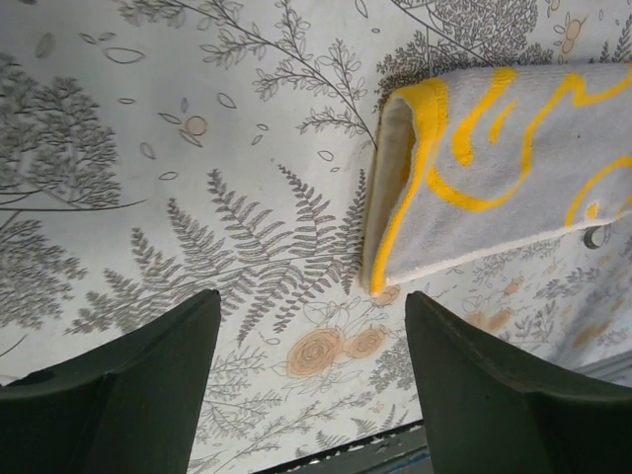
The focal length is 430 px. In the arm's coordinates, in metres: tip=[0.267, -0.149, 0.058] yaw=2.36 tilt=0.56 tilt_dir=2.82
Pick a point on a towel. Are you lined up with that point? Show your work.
Towel: pixel (527, 152)
Where the gripper would land: (252, 221)
Offset right in the image ≈ 0.165 m
Offset up in the image ≈ 0.002 m
Image right, in the arm's axes = (cos(yaw), sin(yaw)) = (cos(2.36), sin(2.36)) = (-0.710, 0.704)
Image up, in the arm's axes = (-sin(yaw), cos(yaw)) = (-0.704, -0.710)
Move = offset right × image right + offset up × image up = 0.165 × (-0.710, 0.704) + 0.002 × (-0.704, -0.710) = (-0.119, 0.115) m
Target = tip + move = (0.267, -0.149) + (-0.119, 0.115) = (0.148, -0.034) m
Distance to move = √((-0.119)² + 0.115²) = 0.165 m
Lined up (within 0.02 m)? 0.165 ≥ 0.02, so no
